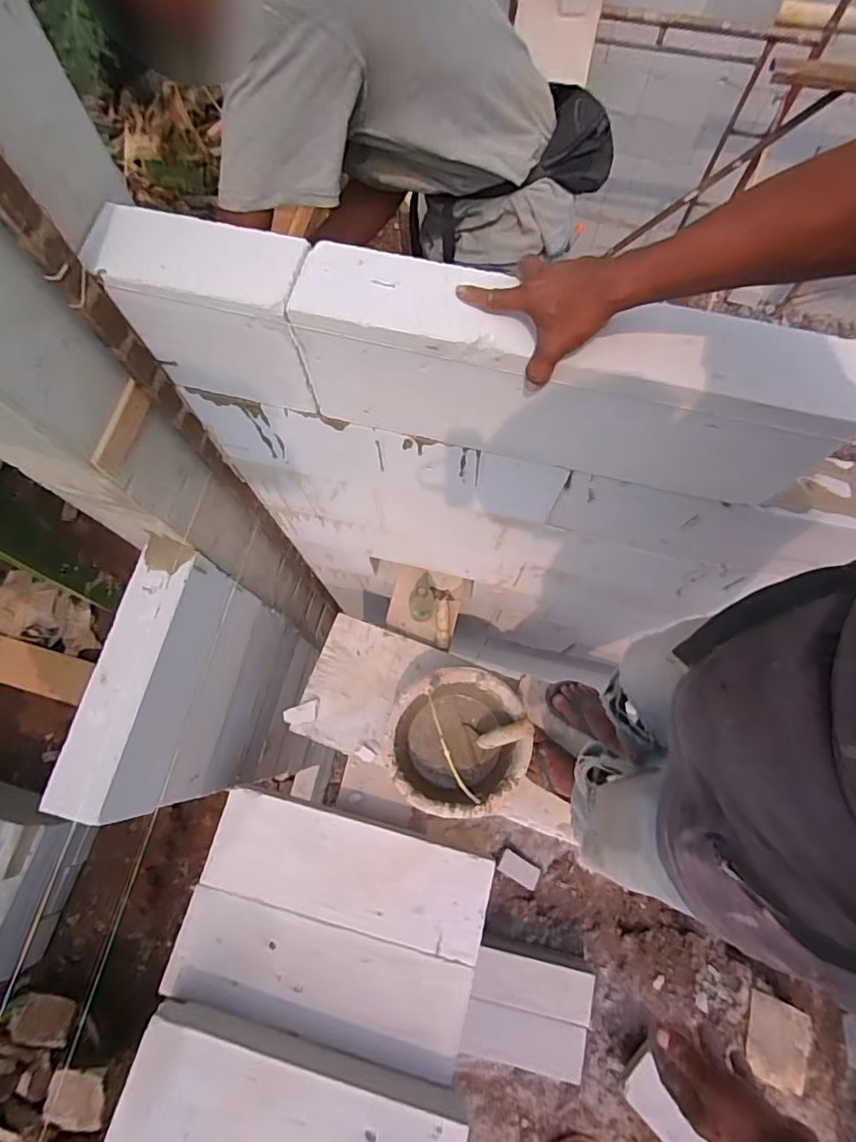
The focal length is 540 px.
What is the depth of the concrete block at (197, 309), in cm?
68.5
